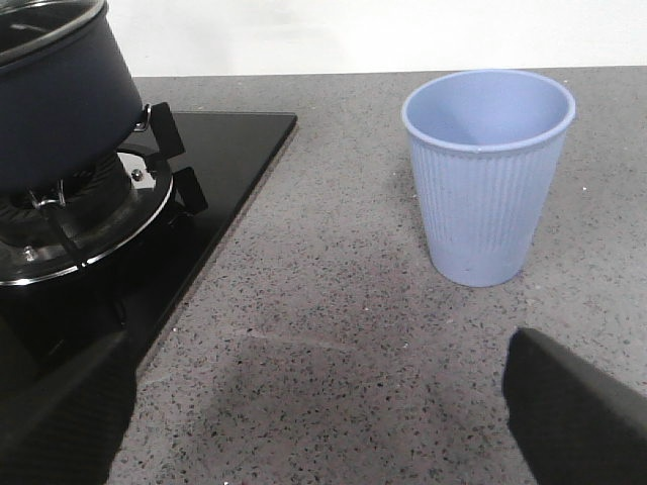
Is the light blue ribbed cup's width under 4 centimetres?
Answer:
no
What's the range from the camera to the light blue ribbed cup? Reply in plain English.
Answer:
The camera is separated from the light blue ribbed cup by 23.2 centimetres.
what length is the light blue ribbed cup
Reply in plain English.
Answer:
The length of the light blue ribbed cup is about 12.1 centimetres.
